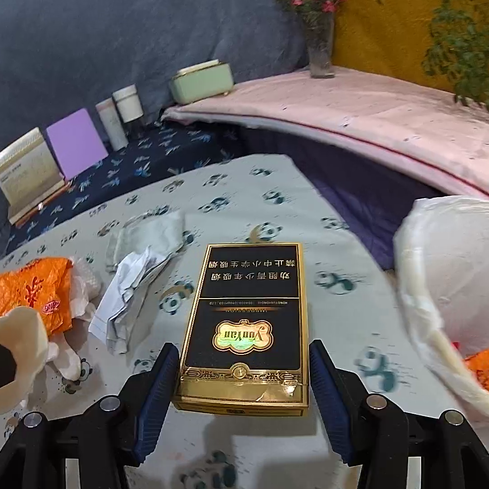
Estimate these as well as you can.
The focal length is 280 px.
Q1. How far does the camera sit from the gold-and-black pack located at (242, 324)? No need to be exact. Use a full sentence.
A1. The distance between the lens and the gold-and-black pack located at (242, 324) is 12 cm.

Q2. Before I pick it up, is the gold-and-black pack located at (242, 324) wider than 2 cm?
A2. yes

